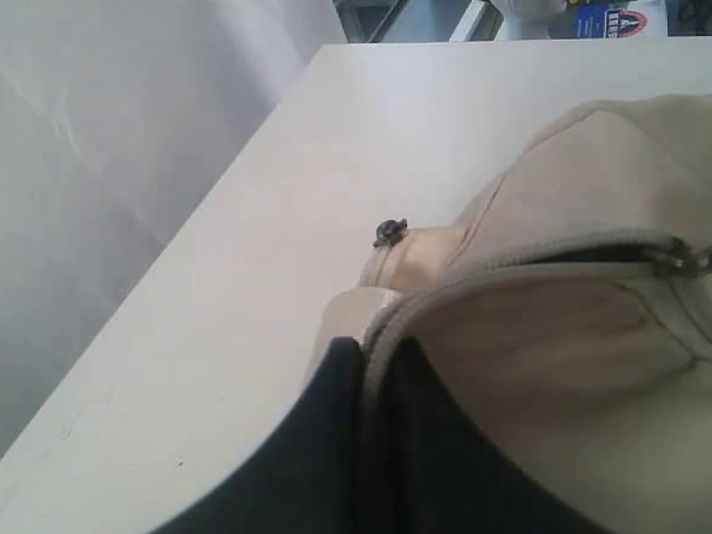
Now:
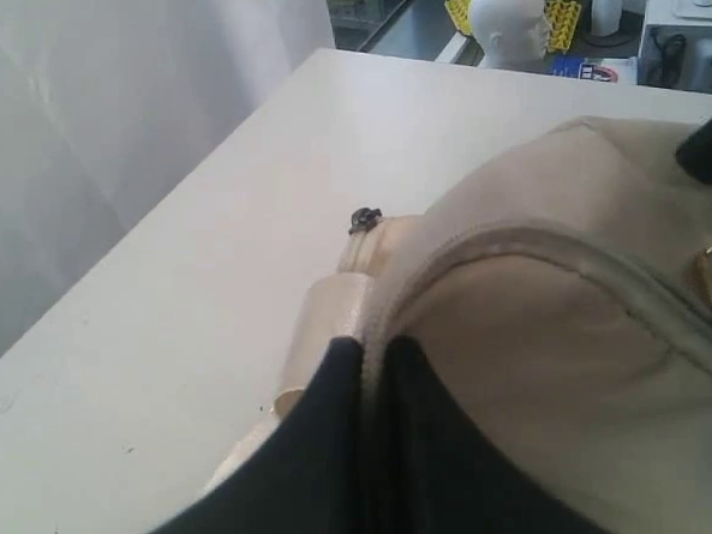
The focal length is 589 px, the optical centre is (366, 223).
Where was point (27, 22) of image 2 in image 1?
[40, 64]
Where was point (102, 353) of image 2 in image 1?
[148, 372]
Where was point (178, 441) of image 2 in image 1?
[223, 451]
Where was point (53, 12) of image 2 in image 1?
[63, 51]
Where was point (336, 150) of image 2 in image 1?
[350, 147]
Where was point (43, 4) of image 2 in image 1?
[53, 44]
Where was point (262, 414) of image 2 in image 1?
hidden
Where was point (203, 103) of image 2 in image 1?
[220, 115]
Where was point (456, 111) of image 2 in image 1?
[466, 92]
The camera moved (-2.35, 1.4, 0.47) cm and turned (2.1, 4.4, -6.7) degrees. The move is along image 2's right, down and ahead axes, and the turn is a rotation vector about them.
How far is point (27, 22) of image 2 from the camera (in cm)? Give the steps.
Match in image 1: (40, 64)
Lens distortion: small
Corrected for the turn = (40, 64) rotated by (-2.1, -4.4, 6.7) degrees = (3, 39)
Parallax in x = 3 - 27 = -24 px
Pixels from centre = 3 - 366 = -363 px
Depth = (focal length * move right - pixels from centre * move ahead) / parallax = (589 * (-2.35) - (-363) * 0.47) / (-24) = (-1384.15 - (-170.61)) / (-24) = -1213.54 / (-24) = 50.6 cm
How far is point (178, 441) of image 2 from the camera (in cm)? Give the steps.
Match in image 1: (223, 451)
Lens distortion: small
Corrected for the turn = (223, 451) rotated by (-2.1, -4.4, 6.7) degrees = (143, 460)
Parallax in x = 143 - 178 = -35 px
Pixels from centre = 143 - 366 = -223 px
Depth = (focal length * move right - pixels from centre * move ahead) / parallax = (589 * (-2.35) - (-223) * 0.47) / (-35) = (-1384.15 - (-104.81)) / (-35) = -1279.34 / (-35) = 36.6 cm
